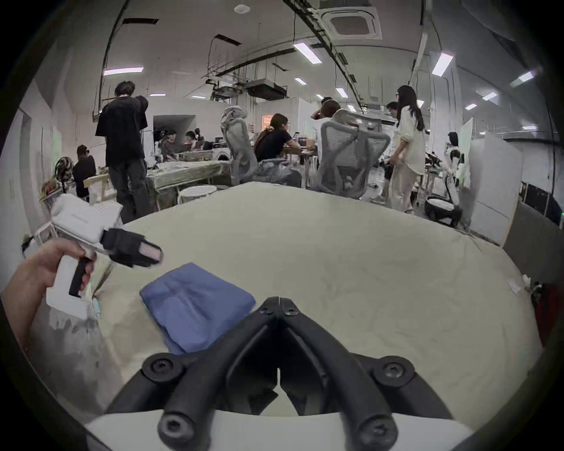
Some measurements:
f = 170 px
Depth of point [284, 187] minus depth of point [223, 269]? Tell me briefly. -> Roughly 29.3 inches farther from the camera.
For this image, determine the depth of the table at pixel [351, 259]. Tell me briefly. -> Somewhere near 16.9 inches.
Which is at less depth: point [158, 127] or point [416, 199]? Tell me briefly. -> Should be point [416, 199].
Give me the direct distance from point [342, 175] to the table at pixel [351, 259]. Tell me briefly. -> About 32.1 inches, straight-line.
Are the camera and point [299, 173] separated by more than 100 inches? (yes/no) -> No.
